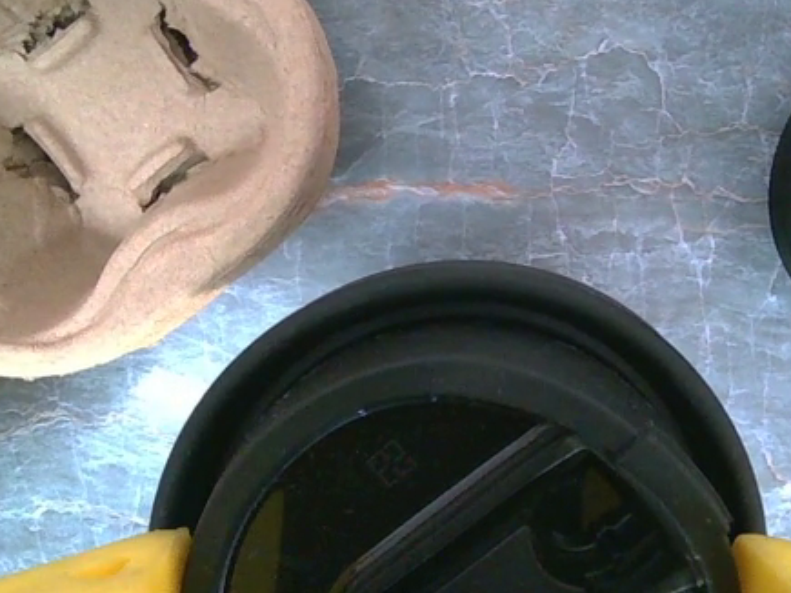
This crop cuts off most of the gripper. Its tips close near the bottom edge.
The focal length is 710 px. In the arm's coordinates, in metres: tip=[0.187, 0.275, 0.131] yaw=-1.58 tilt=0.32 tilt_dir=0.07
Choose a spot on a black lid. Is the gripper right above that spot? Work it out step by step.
Black lid: pixel (464, 513)
Going straight down, the gripper lands at: (468, 570)
Gap right in the picture ≈ 0.000 m
Gap up in the picture ≈ 0.012 m
Picture right, in the arm's axes = (cos(yaw), sin(yaw)) = (cos(-1.58), sin(-1.58)) = (-0.009, -1.000)
Picture up, in the arm's axes = (-sin(yaw), cos(yaw)) = (1.000, -0.009)
Move = gap right * picture right + gap up * picture up = 0.000 * (-0.009, -1.000) + 0.012 * (1.000, -0.009) = (0.012, 0.000) m
Goal = tip + move = (0.187, 0.275) + (0.012, 0.000) = (0.199, 0.275) m
Distance to move = sqrt(0.012^2 + 0.000^2) = 0.012 m
Lined up (within 0.02 m)? 0.012 < 0.02, so yes
